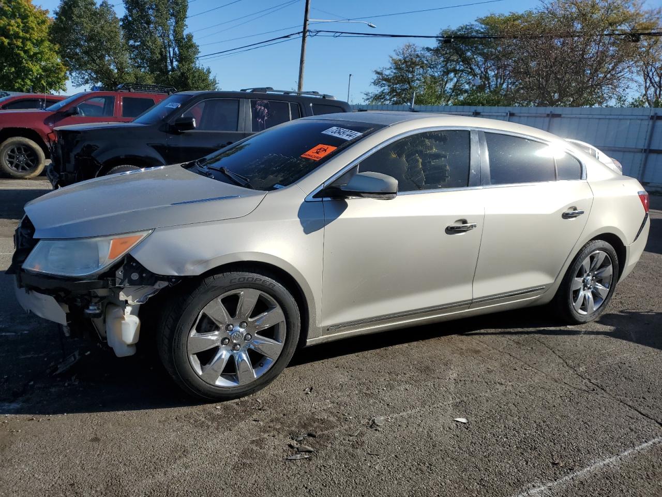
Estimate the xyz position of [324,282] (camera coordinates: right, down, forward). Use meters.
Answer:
(-0.04, 0.21, 3.43)

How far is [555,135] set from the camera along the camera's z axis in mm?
4820

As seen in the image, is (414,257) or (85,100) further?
(85,100)

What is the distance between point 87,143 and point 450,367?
575 centimetres

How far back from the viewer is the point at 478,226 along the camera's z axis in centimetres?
396

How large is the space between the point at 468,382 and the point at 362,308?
87 cm

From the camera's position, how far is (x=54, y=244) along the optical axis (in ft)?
9.89

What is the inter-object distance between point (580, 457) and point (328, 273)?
1.70 m

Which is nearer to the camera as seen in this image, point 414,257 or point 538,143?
point 414,257

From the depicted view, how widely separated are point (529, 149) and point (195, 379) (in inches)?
120

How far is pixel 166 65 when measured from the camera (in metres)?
38.8

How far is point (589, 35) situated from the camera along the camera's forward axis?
29625 millimetres

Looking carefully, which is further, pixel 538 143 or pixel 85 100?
pixel 85 100

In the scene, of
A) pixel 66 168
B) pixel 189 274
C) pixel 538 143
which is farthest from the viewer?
pixel 66 168

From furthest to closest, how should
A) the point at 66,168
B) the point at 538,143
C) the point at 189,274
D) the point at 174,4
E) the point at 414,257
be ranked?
the point at 174,4
the point at 66,168
the point at 538,143
the point at 414,257
the point at 189,274

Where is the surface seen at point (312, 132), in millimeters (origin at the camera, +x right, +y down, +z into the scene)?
(-139, -854, 4152)

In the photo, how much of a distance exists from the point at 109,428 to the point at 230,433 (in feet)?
2.06

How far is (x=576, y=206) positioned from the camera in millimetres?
4477

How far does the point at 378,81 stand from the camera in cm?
5206

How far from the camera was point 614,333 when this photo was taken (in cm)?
479

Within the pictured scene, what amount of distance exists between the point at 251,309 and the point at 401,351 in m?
1.43

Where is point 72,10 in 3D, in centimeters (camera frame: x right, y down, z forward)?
(-1671, -1541, 3638)

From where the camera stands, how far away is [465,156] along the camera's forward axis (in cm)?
409
